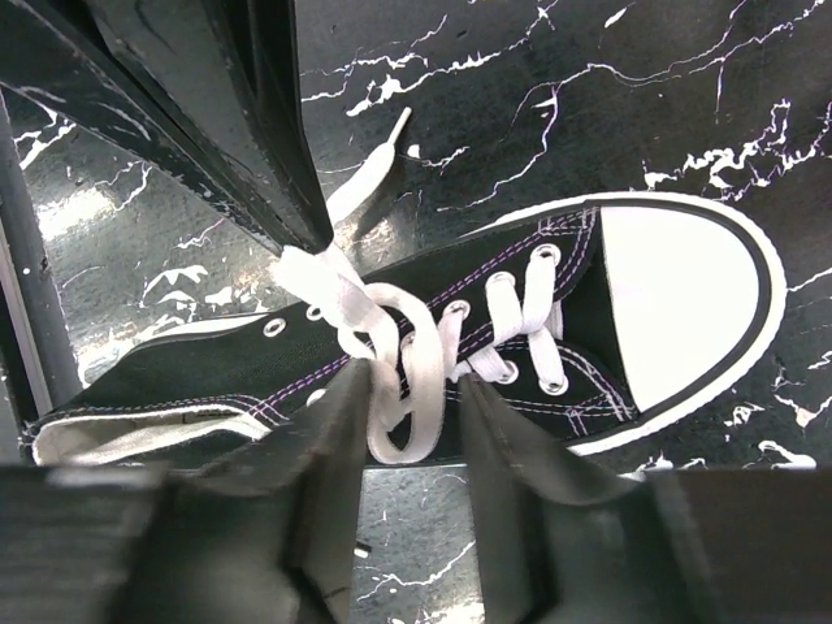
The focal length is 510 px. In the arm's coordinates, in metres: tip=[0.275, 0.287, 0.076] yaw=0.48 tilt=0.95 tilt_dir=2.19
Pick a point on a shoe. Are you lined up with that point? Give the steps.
Shoe: pixel (611, 311)
Going straight down, the gripper lands at: (415, 383)
Gap right in the image ≈ 0.058 m
Gap up in the image ≈ 0.021 m
Image right, in the arm's axes = (cos(yaw), sin(yaw)) = (cos(0.48), sin(0.48)) = (0.887, 0.462)
Image up, in the arm's axes = (-sin(yaw), cos(yaw)) = (-0.462, 0.887)
Move = gap right * image right + gap up * image up = 0.058 * (0.887, 0.462) + 0.021 * (-0.462, 0.887) = (0.042, 0.045) m
Goal = tip + move = (0.275, 0.287) + (0.042, 0.045) = (0.317, 0.332) m
Distance to move = sqrt(0.042^2 + 0.045^2) = 0.062 m
Lined up (within 0.02 m)? 0.062 >= 0.02, so no
